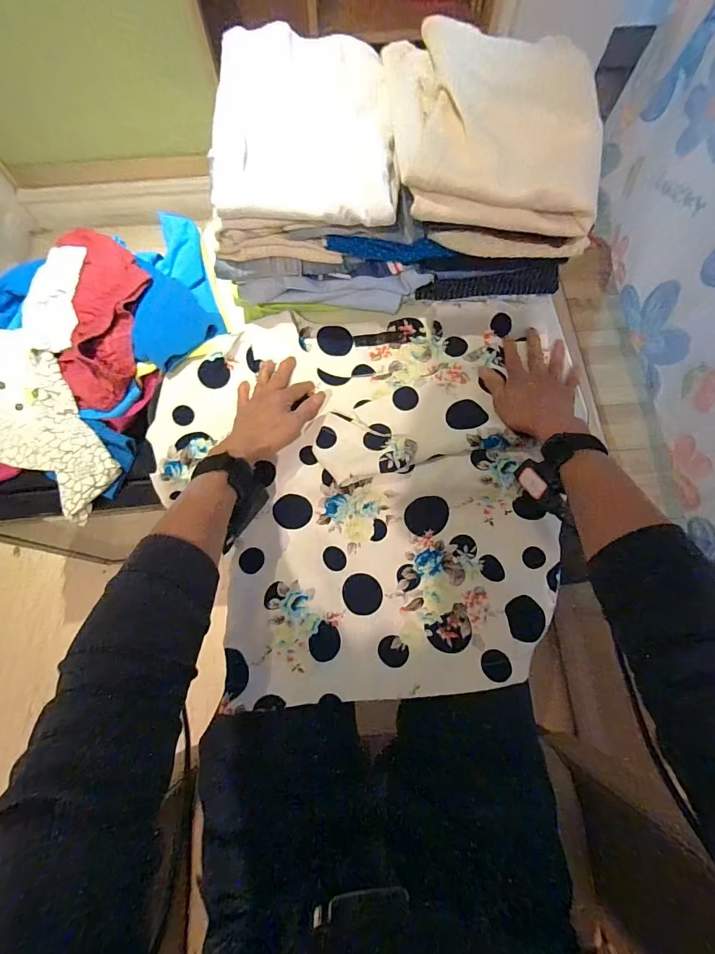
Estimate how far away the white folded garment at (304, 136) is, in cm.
46.0
